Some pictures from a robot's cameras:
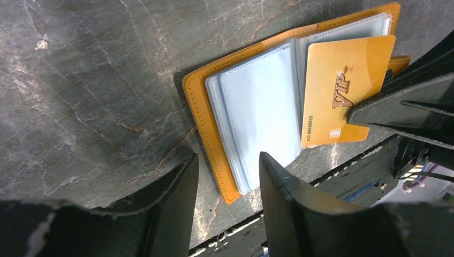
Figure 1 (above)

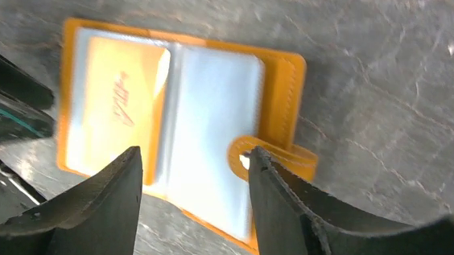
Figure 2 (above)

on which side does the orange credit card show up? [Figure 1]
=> right
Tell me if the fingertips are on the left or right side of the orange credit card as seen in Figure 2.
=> right
